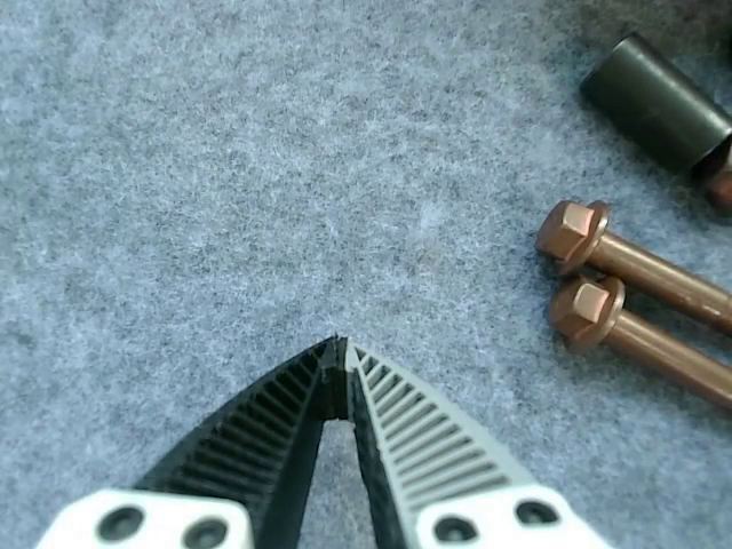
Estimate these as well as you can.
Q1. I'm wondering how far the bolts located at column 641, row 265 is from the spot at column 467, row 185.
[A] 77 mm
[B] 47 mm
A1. [B] 47 mm

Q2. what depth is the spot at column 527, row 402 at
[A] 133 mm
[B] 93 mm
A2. [A] 133 mm

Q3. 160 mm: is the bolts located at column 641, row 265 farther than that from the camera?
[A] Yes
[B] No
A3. [B] No

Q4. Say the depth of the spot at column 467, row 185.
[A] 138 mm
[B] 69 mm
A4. [A] 138 mm

